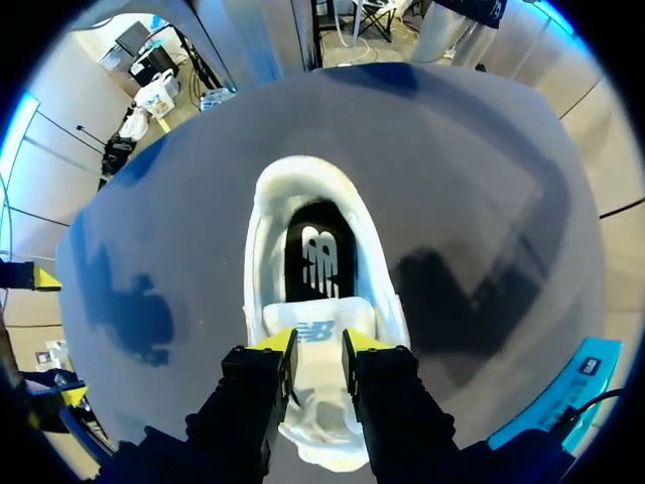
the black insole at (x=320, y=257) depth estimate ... 16.5 cm
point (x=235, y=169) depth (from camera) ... 23.0 cm
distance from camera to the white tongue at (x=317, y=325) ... 10.9 cm
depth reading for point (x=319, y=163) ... 9.8 cm
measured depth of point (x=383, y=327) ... 10.9 cm
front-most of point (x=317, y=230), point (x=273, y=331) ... point (x=273, y=331)
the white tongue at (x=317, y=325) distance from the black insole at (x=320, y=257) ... 6.6 cm
